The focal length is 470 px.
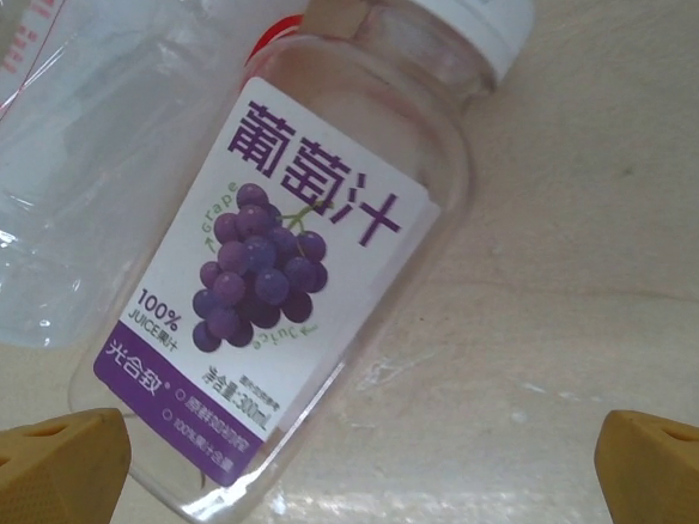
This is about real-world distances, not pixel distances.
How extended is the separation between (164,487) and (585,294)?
13.1 centimetres

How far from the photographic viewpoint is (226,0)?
0.105 meters

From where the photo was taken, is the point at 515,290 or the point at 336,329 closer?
the point at 336,329

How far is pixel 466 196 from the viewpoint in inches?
5.57

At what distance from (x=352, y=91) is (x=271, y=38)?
2.8cm

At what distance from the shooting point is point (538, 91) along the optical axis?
134 mm

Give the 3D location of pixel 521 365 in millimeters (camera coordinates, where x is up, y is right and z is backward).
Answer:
(-31, 52, -142)

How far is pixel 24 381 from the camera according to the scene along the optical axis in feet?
0.625

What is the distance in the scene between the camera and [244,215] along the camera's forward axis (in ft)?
0.381

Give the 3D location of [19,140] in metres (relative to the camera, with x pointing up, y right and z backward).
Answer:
(0.028, -0.075, -0.108)

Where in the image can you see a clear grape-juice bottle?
[303, 290]

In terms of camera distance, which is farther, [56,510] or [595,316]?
[595,316]

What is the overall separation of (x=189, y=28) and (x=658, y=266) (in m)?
0.136

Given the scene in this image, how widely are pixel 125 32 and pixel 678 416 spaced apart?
174 millimetres

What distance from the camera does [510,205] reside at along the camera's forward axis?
139 mm

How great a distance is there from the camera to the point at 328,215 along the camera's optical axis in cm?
10.9

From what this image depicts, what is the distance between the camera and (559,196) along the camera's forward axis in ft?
0.443

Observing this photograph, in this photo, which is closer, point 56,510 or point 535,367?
point 56,510

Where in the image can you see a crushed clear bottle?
(87, 158)
